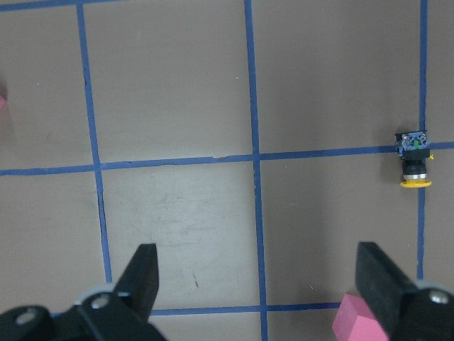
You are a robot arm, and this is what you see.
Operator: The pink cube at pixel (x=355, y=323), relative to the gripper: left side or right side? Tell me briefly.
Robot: For the pink cube at pixel (x=355, y=323), it's right.
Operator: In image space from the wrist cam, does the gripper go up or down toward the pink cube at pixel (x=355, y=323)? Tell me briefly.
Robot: Needs to go down.
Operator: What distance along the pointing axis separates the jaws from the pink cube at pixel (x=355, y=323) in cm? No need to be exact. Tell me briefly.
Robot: Something like 25 cm.
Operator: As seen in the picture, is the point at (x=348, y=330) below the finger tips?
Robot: Yes.
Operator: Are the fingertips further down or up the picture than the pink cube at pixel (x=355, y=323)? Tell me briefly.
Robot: The fingertips are further up in the picture.
